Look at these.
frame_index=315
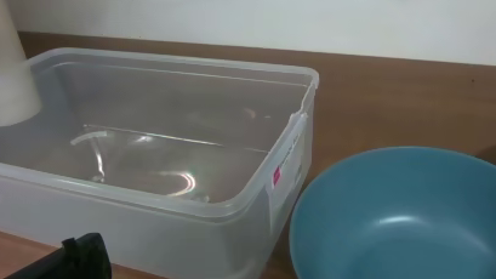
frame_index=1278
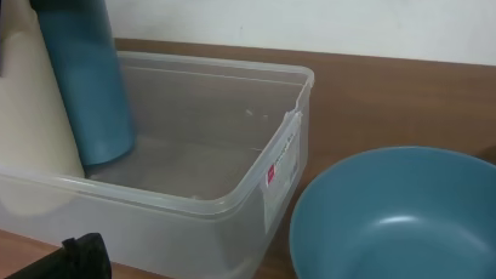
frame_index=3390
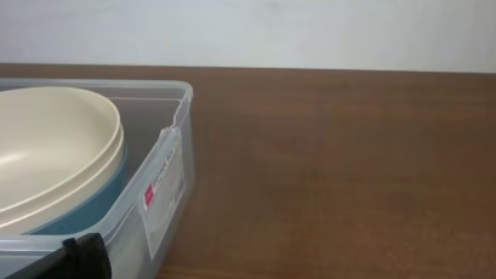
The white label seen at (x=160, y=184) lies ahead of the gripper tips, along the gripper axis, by 15.5cm.
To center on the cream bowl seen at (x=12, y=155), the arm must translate left.
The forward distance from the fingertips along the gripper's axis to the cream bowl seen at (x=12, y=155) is 22.4cm.
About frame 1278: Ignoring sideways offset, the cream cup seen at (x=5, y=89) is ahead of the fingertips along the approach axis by 18.3cm.
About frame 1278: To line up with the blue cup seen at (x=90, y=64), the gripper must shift left.
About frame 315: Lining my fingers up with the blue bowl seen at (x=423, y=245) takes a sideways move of 9.4cm right.
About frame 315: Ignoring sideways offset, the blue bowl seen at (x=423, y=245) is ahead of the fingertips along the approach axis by 15.7cm.
